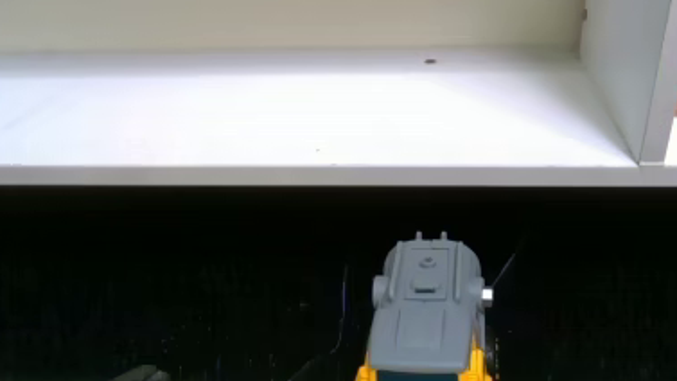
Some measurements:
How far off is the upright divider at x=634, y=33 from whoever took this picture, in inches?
The depth is 11.5 in.
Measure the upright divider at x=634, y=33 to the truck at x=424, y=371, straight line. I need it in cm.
Estimated: 20.7 cm.
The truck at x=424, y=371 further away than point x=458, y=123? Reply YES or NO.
NO
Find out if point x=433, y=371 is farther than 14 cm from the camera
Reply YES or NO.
YES
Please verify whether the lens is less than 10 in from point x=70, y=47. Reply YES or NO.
NO
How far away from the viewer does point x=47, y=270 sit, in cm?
Maybe 42.0 cm.
